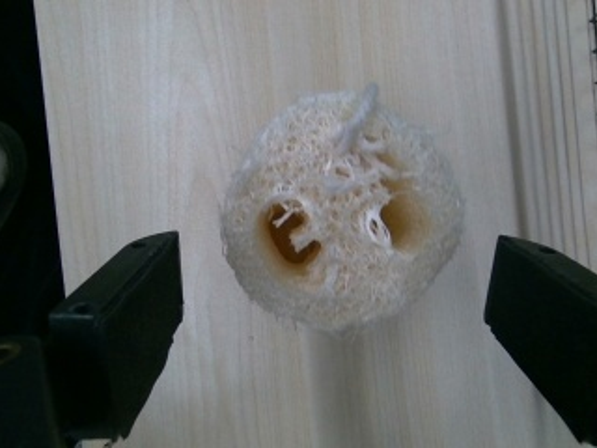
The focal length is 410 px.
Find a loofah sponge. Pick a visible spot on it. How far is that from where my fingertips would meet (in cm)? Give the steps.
Where the fingertips would meet: pixel (326, 247), depth ≈ 11.2 cm
Loofah sponge: pixel (342, 210), depth ≈ 10.3 cm
Forward = object depth - fingertip depth = 10.3 - 11.2 = -0.9 cm
Right of the fingertips ≈ 0.3 cm
Down from the fingertips ≈ -1.0 cm
Total distance = √(forward² + right² + down²) = √((-0.9)² + 0.3² + (-1.0)²) = 1.4 cm
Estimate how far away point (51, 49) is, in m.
0.186
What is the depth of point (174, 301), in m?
0.095
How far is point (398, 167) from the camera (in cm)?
9.9
